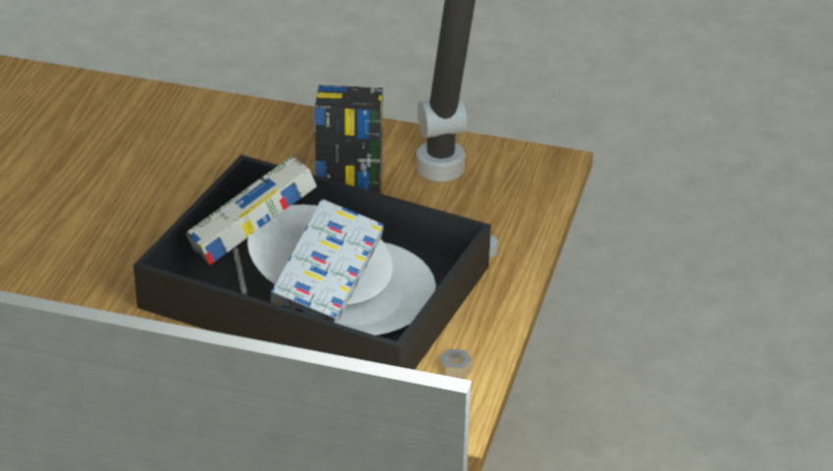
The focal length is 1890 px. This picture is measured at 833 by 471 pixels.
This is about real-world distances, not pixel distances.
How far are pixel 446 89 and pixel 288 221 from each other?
1.003 feet

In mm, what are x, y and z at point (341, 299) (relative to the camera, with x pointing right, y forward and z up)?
(-100, 2516, -86)

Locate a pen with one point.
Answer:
(240, 271)

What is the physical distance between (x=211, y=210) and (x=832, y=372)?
1389 mm

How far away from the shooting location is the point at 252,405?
7.323 ft

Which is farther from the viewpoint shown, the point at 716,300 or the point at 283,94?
the point at 283,94

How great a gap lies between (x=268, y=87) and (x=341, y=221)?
179.9cm

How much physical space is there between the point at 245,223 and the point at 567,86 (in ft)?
6.138

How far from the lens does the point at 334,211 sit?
2587 millimetres

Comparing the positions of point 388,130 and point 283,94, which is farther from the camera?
point 283,94

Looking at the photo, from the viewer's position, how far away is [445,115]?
280.4 cm

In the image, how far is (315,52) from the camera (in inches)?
175.77

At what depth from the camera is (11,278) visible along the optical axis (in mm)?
2662

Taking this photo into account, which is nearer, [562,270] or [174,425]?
[174,425]

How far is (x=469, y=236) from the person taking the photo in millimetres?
2675

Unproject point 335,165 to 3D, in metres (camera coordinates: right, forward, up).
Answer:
(-0.119, 2.787, 0.103)

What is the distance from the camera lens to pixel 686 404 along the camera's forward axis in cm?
347.3

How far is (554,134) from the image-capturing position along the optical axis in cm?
419.5
